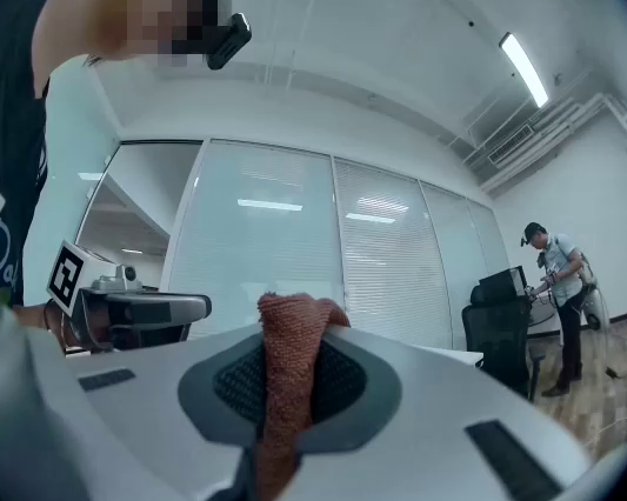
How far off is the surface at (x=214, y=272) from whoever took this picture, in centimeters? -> It's 97.2 centimeters away.
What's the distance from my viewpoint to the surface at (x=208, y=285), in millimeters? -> The surface at (x=208, y=285) sits about 941 millimeters away.
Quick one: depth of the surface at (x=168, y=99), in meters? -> The surface at (x=168, y=99) sits about 1.206 meters away.
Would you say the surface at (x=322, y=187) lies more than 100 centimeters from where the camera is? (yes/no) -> Yes
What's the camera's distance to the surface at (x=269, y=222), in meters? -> Roughly 1.177 meters from the viewpoint.
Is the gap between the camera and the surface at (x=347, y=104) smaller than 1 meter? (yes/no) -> No
